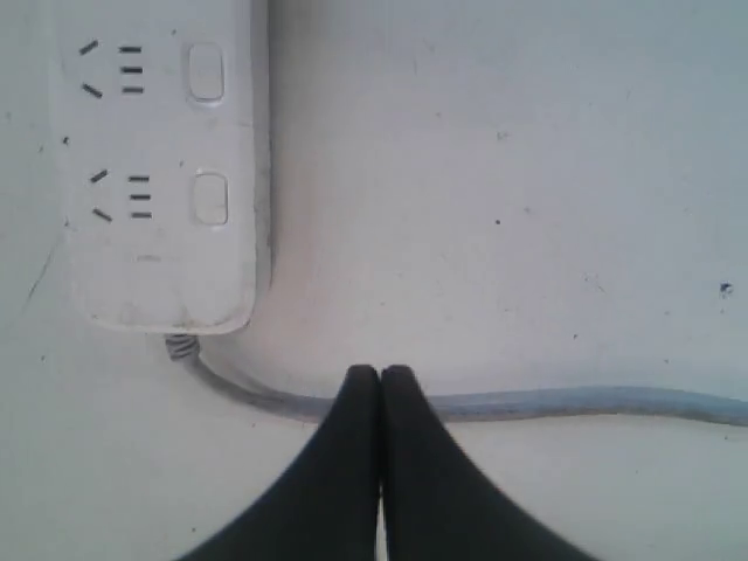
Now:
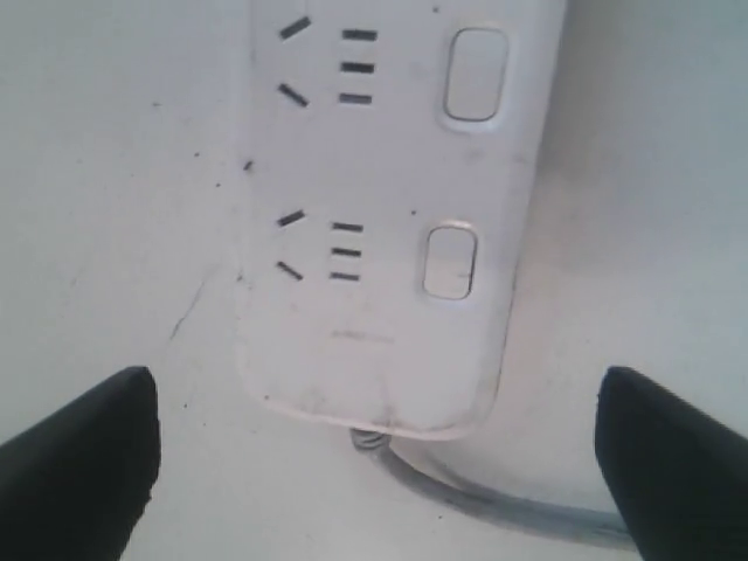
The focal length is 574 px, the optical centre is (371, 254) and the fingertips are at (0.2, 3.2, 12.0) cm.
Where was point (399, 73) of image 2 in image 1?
[158, 72]
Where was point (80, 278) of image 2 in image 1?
out of view
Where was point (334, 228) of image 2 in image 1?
[130, 180]
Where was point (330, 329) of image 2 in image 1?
[134, 255]
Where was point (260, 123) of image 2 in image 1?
[70, 110]
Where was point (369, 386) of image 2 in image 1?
[168, 296]
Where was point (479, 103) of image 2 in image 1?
[211, 89]
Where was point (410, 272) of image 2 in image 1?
[185, 207]
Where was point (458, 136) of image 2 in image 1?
[201, 110]
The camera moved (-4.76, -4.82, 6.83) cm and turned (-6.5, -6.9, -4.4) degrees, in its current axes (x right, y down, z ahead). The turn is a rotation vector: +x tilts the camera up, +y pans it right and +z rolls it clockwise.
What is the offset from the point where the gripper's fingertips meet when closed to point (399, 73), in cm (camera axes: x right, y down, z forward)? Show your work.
In image 1: (158, 72)
Lens distortion: small
Without the rotation = (158, 72) rotated by (6.5, 6.9, 4.4) degrees = (243, -8)
Disparity in x = 243 − 399 = -156 px
Pixels from centre = 243 − 371 = -128 px
Depth = (focal length × move right − pixels from centre × move ahead) ÷ disparity = (574 × (-4.76) − (-128) × 6.83) ÷ (-156) = (-2732.24 − (-874.24)) ÷ (-156) = -1858 ÷ (-156) = 11.9 cm
Right of the camera = (x − centre x) × depth ÷ focal length = (399 − 371) × 11.9 ÷ 574 = 0.6 cm
Down from the camera = (y − centre y) × depth ÷ focal length = (73 − 254) × 11.9 ÷ 574 = -3.8 cm
Offset = (right, down, depth) − fingertips = (0.6, -3.8, 11.9) − (0.2, 3.2, 12.0) = (0.4, -7.0, -0.1) cm
Between the fingers? no
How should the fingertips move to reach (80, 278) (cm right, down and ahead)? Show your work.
In image 1: out of view, so can't triangulate
Depth by eye ≈ 19.8 cm
Right of the camera = (x − centre x) × depth ÷ focal length = (80 − 371) × 19.8 ÷ 574 = -10.0 cm
Down from the camera = (y − centre y) × depth ÷ focal length = (278 − 254) × 19.8 ÷ 574 = 0.8 cm
Offset = (right, down, depth) − fingertips = (-10.0, 0.8, 19.8) − (0.2, 3.2, 12.0) = (-10.2, -2.4, 7.8) cm
Between the fingers? no
